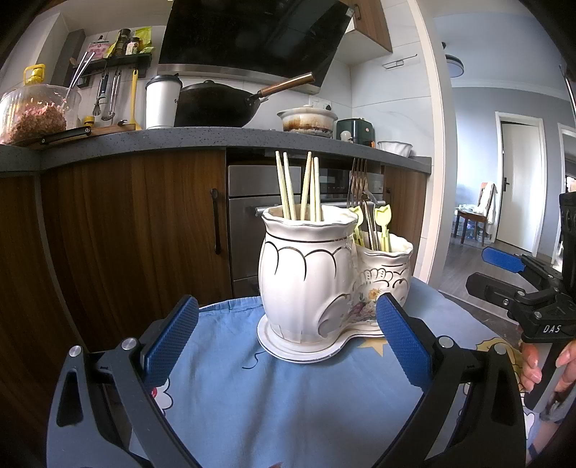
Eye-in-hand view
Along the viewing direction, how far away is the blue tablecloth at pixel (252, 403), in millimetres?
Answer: The blue tablecloth at pixel (252, 403) sits about 150 mm away.
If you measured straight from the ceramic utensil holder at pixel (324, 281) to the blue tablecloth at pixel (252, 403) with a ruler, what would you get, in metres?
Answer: It comes to 0.125 m.
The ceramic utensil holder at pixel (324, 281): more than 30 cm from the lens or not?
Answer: Nope.
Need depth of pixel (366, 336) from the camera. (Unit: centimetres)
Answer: Estimated at 21.8 cm.
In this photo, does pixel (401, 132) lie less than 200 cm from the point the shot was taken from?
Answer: Yep.
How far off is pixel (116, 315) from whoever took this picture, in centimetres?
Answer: 40.1 cm, roughly.
